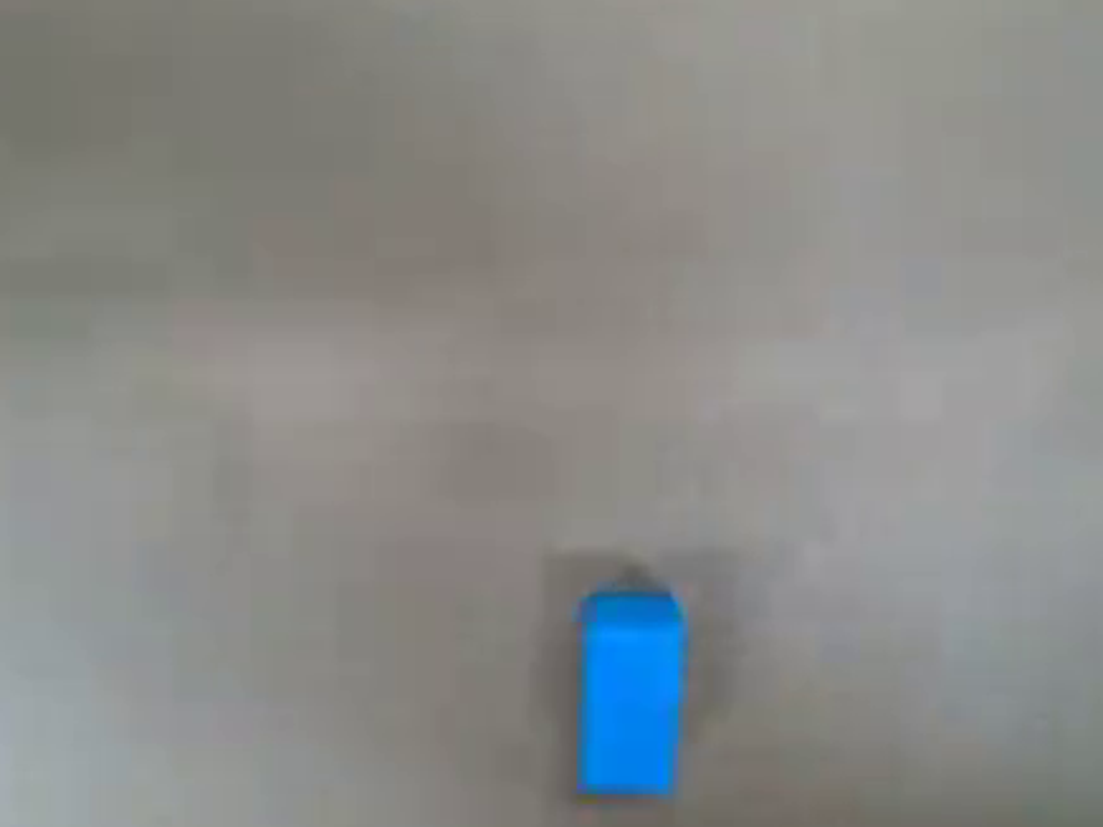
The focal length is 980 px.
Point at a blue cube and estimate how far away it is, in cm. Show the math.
Location: (631, 689)
Opposite edges: (581, 688), (684, 691)
Size in the image = sqrt((684 - 581)^2 + (691 - 688)^2) = 103 px
True size: about 2.2 cm
Distance = focal length * true size / size in the image = 980 * 2.2 / 103 = 20.9 cm
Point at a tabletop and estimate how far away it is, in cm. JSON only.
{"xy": [1033, 312], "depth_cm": 21.2}
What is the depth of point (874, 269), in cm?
20.8
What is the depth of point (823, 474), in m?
0.221
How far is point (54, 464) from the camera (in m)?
0.211
